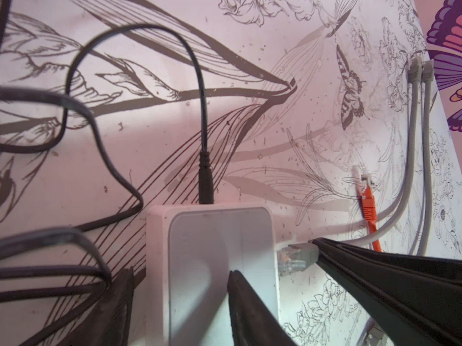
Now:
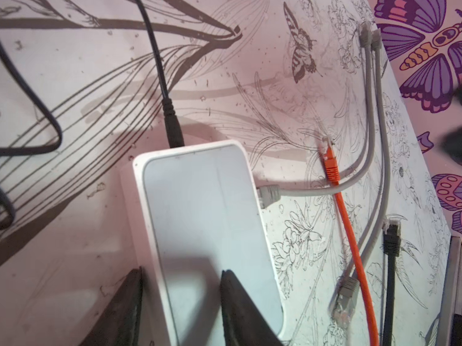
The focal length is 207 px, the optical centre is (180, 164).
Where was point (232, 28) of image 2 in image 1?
[289, 82]
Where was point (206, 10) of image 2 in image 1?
[266, 67]
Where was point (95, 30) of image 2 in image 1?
[177, 103]
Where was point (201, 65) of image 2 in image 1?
[260, 123]
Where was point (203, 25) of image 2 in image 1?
[263, 83]
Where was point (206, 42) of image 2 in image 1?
[265, 100]
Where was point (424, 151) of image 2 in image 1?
out of view
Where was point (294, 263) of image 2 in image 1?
[332, 315]
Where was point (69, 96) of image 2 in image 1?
[156, 168]
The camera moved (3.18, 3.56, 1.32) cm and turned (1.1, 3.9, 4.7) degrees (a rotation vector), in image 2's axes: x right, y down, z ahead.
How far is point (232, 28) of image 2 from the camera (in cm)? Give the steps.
Match in image 1: (289, 82)
Lens distortion: small, but non-square pixels can throw off triangulation
Depth ≈ 17.2 cm
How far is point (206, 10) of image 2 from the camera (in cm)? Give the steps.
Match in image 1: (266, 67)
Lens distortion: small, but non-square pixels can throw off triangulation
Depth ≈ 15.9 cm
